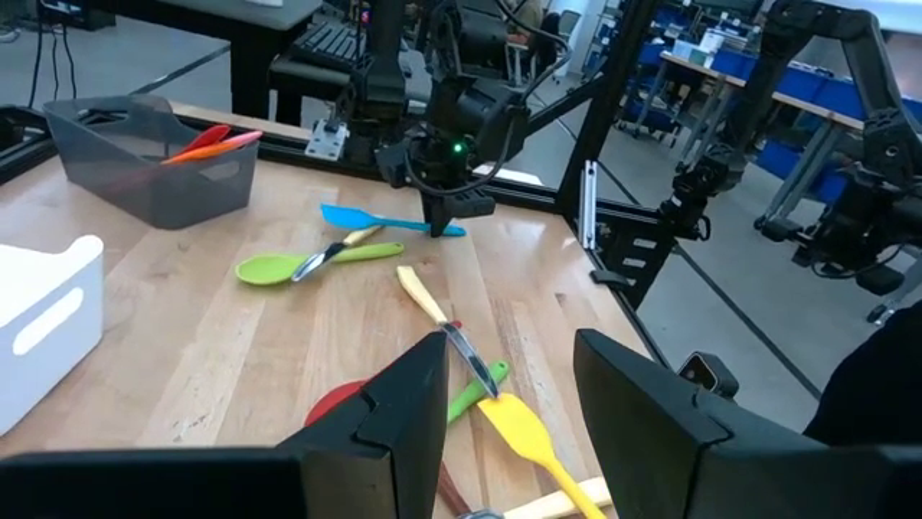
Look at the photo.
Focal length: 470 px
[request] If the gripper moves 300 mm straight forward, do its fingertips overshoot the position level with the yellow spatula located at (520, 426)?
A. Yes B. No
[reply] A
[request] To reach the green spoon located at (267, 268) in this image, which way should the yellow spatula located at (520, 426) go vertically?
A. up B. down
[reply] A
[request] Quick check: is the hand left or right of the yellow spatula located at (520, 426) in the frame?
A. right B. left
[reply] B
[request] Which way along the image's horizontal axis does the green spoon located at (267, 268) need to go to meet the yellow spatula located at (520, 426)? Pick left or right.
A. left B. right
[reply] B
[request] If the gripper moves 460 mm straight forward, do its fingertips overshoot the position level with the green spoon located at (267, 268)?
A. Yes B. No
[reply] A
